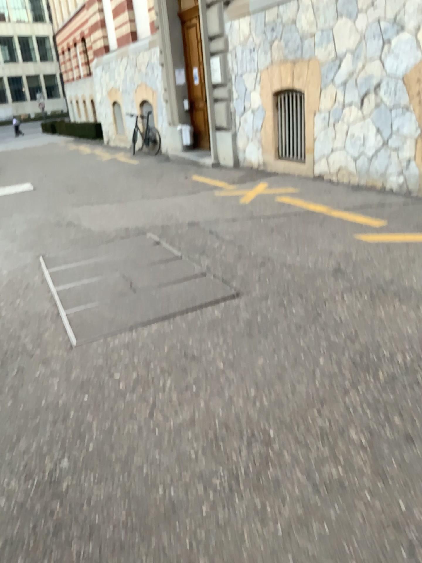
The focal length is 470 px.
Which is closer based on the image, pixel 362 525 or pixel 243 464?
pixel 362 525

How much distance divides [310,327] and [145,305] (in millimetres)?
1182

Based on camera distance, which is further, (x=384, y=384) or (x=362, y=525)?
(x=384, y=384)

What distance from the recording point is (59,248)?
15.9 ft

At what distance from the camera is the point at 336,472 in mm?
1680

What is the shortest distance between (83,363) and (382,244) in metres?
2.51

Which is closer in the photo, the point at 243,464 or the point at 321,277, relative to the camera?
the point at 243,464

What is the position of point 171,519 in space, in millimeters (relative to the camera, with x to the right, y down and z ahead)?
(-131, 827, 1598)

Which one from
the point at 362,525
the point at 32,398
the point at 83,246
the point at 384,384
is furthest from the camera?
the point at 83,246

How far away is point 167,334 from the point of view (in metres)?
2.84

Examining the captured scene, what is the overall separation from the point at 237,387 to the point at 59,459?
33.2 inches

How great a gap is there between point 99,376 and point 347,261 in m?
2.03

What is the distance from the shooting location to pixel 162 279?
3701 millimetres

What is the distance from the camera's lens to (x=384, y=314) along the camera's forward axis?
2.70 m

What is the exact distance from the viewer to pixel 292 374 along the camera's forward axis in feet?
7.50

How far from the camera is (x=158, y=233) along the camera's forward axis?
4945mm

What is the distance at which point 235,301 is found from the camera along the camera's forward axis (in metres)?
3.15

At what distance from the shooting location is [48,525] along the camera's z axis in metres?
1.65

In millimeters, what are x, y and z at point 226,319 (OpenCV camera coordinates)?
(102, 271, 2928)

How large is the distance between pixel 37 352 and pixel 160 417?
114 centimetres

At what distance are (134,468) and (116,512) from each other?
20 cm

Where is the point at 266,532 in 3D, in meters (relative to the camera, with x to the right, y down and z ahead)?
(0.18, 0.82, 1.50)

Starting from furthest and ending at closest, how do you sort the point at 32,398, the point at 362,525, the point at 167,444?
1. the point at 32,398
2. the point at 167,444
3. the point at 362,525
